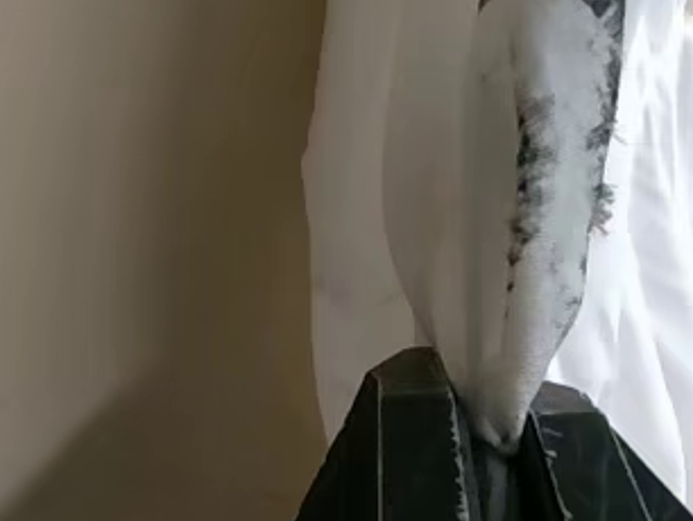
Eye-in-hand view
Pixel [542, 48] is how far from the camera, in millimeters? 65 mm from the camera.
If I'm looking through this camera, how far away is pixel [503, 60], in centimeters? I'd estimate 6.7 cm.
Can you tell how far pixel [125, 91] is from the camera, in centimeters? It's roughly 10.1 cm from the lens.
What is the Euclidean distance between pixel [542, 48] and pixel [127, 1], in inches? approx 2.2 in
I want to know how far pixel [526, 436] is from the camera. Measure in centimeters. Looks like 7.1 cm.
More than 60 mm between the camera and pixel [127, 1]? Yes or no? Yes
